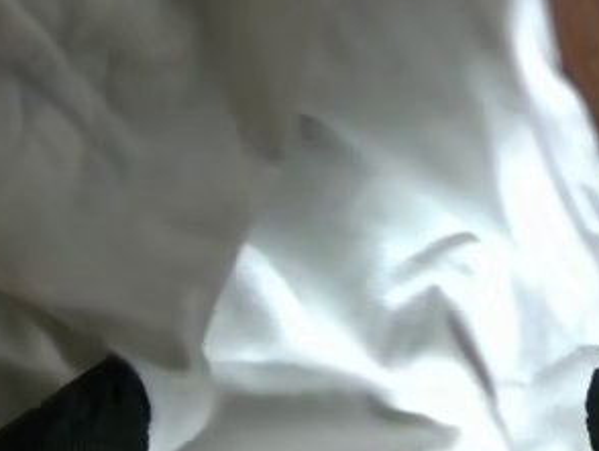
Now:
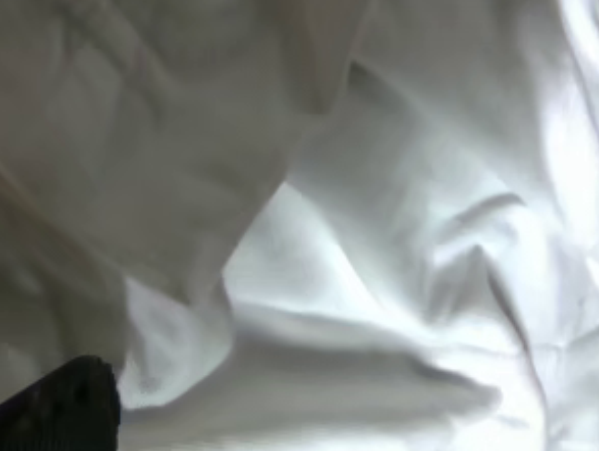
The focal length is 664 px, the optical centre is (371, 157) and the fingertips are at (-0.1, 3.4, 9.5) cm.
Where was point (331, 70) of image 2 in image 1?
[279, 119]
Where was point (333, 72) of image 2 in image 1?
[281, 121]
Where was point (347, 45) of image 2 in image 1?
[292, 97]
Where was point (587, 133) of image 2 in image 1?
[543, 171]
